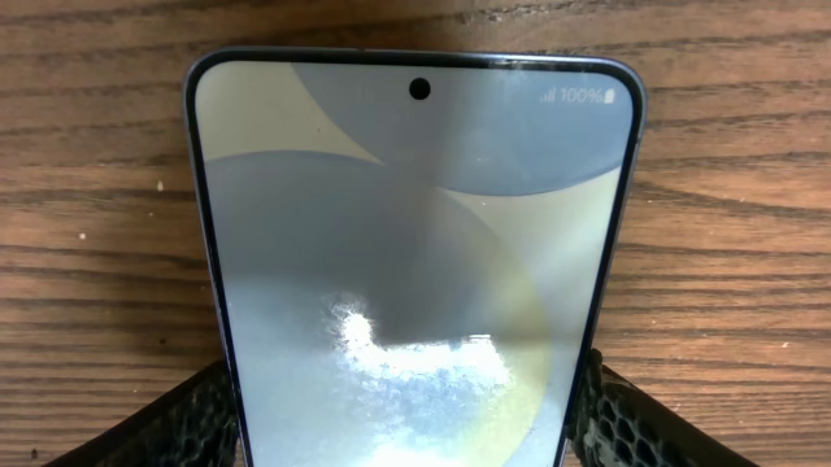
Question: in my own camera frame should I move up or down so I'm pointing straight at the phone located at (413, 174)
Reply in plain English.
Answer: To aim directly at the phone, the end effector must shift, in its own camera frame, up.

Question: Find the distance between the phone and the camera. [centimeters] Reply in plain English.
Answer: The distance from the camera to the phone is 7.5cm.

